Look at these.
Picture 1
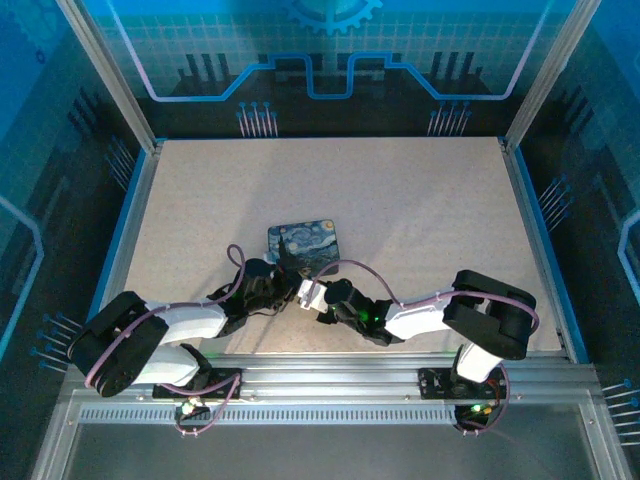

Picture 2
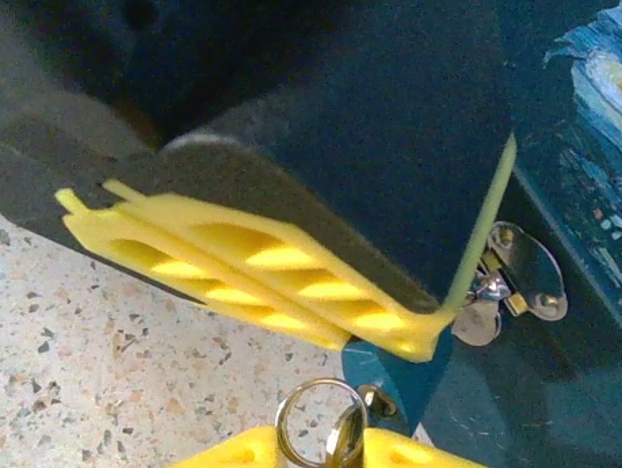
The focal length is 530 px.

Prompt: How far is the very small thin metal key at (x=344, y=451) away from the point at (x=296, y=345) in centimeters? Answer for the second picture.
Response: 5.6 cm

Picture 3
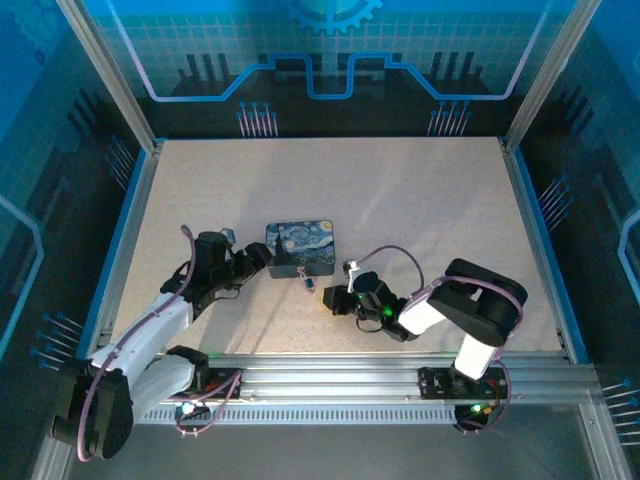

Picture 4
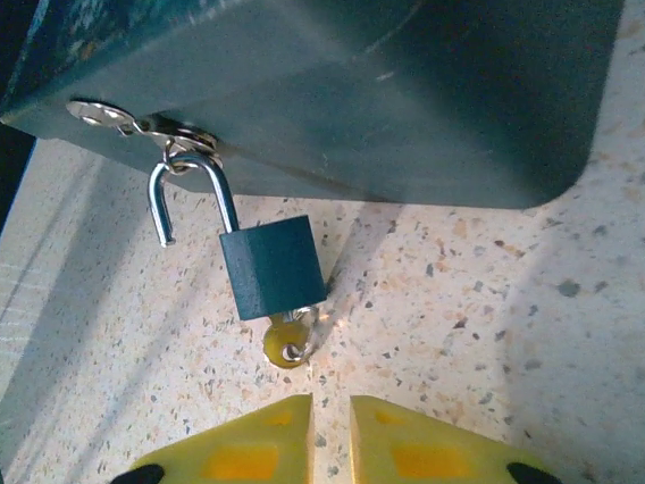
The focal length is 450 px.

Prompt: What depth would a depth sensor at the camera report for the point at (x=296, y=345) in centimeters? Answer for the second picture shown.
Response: 15.0 cm

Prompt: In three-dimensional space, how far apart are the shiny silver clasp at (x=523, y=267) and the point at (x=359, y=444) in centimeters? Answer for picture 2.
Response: 5.1 cm

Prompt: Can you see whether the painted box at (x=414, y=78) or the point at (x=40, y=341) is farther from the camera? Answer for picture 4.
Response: the point at (x=40, y=341)

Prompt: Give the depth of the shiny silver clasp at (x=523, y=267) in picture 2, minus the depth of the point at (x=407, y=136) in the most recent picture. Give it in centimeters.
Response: 3.6 cm

